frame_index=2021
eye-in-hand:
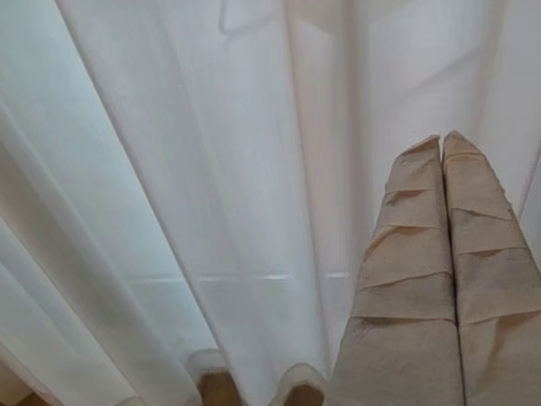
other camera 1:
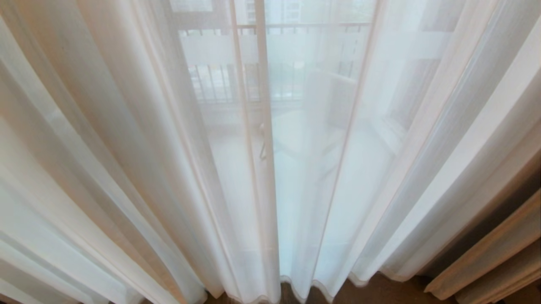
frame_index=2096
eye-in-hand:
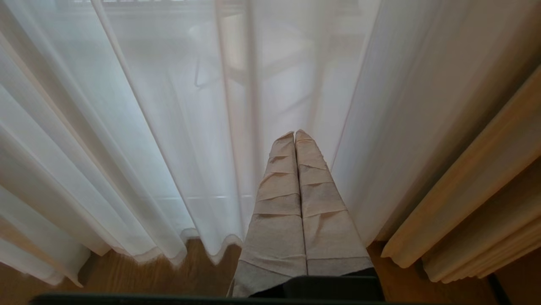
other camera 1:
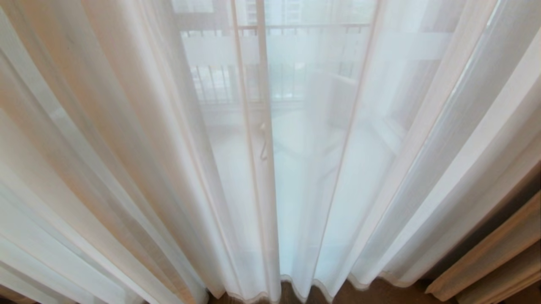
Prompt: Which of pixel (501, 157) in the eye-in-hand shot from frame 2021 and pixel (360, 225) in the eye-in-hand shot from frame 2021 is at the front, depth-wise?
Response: pixel (501, 157) in the eye-in-hand shot from frame 2021

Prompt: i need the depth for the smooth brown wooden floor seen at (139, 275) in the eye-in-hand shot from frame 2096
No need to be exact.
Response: about 106 centimeters

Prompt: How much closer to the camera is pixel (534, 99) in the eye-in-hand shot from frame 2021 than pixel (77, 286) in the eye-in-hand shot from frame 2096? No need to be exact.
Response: 46 centimeters

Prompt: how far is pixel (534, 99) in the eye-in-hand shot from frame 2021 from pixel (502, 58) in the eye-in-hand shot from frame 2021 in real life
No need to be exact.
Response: about 6 centimeters

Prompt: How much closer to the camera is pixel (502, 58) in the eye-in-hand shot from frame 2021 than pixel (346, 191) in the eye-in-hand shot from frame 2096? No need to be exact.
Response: 27 centimeters

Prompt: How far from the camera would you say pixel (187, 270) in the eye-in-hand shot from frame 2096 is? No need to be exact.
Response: about 108 centimeters

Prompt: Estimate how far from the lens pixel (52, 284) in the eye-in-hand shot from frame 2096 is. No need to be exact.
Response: about 103 centimeters

